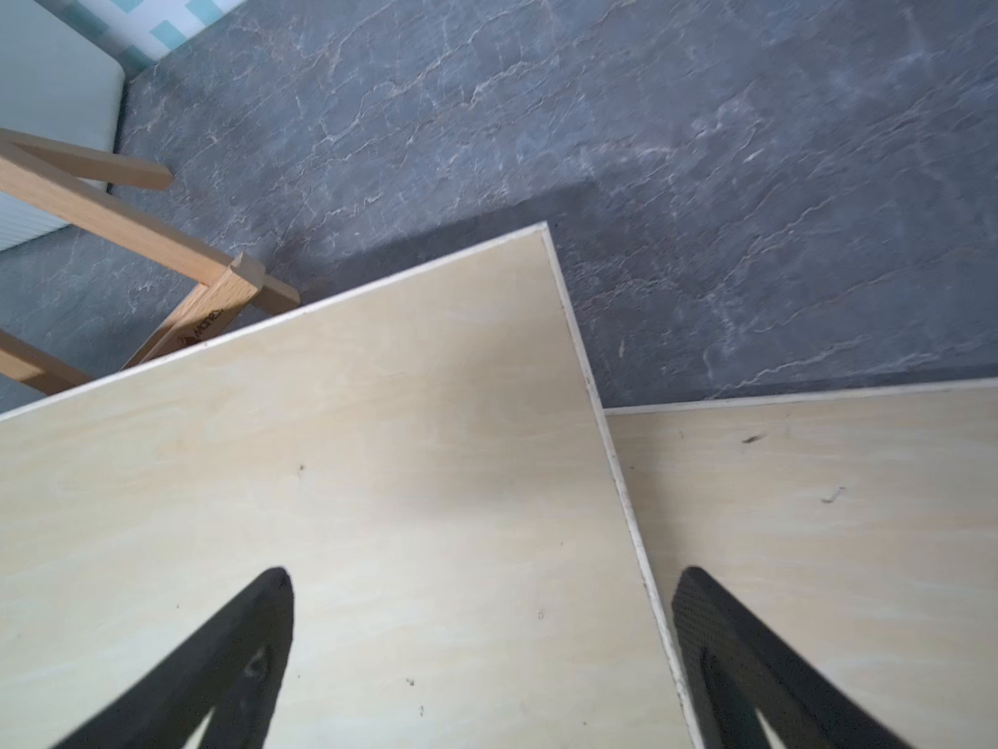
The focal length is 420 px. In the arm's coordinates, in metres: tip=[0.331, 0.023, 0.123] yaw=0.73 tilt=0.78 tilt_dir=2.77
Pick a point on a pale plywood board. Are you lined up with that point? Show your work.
Pale plywood board: pixel (373, 443)
Where the gripper would land if lowered straight down: (567, 546)
Gap right in the image ~ -0.075 m
Gap up in the image ~ 0.036 m
Image right, in the arm's axes = (cos(yaw), sin(yaw)) = (cos(0.73), sin(0.73)) = (0.745, 0.667)
Image up, in the arm's axes = (-sin(yaw), cos(yaw)) = (-0.667, 0.745)
Move = gap right * image right + gap up * image up = -0.075 * (0.745, 0.667) + 0.036 * (-0.667, 0.745) = (-0.080, -0.023) m
Target = tip + move = (0.331, 0.023) + (-0.080, -0.023) = (0.251, 0.000) m
Length of the move = sqrt((-0.080)**2 + (-0.023)**2) = 0.083 m
Lined up (within 0.02 m)? 0.083 >= 0.02, so no
